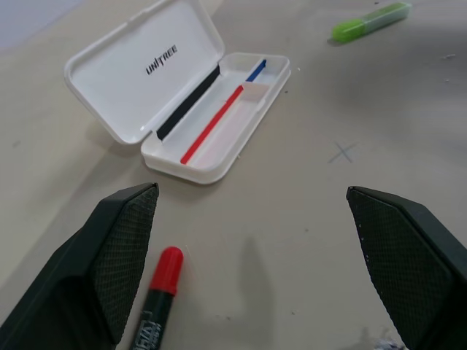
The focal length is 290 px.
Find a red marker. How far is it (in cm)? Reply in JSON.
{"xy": [163, 289], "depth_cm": 19.0}
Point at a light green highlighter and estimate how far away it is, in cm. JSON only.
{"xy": [347, 30], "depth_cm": 35.4}
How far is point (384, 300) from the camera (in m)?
0.081
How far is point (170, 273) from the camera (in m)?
0.197
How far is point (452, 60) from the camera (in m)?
0.298
